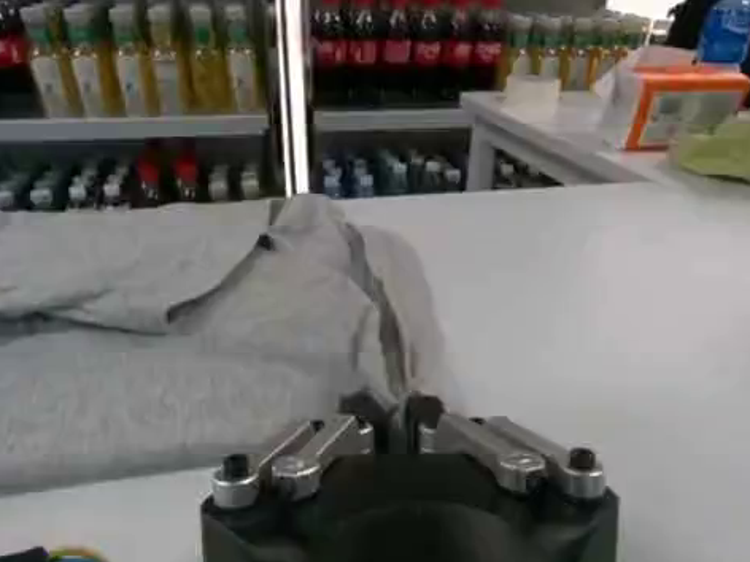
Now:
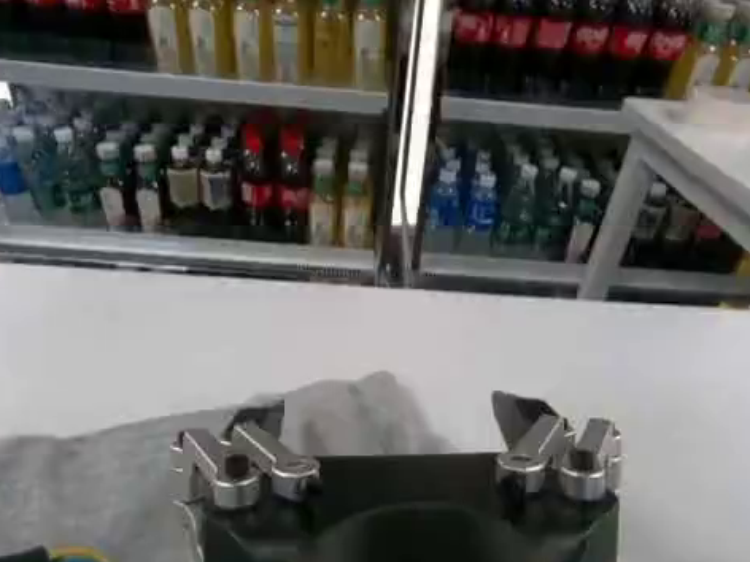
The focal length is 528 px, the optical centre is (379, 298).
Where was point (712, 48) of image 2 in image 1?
[522, 51]
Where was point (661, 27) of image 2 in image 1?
[481, 38]
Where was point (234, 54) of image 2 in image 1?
[119, 95]
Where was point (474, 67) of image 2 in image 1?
[337, 86]
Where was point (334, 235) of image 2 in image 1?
hidden
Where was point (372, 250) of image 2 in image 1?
hidden
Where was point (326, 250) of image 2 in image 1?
hidden
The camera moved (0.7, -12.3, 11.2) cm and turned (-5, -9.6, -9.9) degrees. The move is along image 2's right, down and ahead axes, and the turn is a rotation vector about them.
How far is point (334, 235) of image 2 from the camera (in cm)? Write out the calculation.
Match in image 1: hidden, so can't triangulate
Depth ≈ 112.7 cm
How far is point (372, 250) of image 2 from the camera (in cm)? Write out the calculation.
Match in image 1: hidden, so can't triangulate
Depth ≈ 113.9 cm
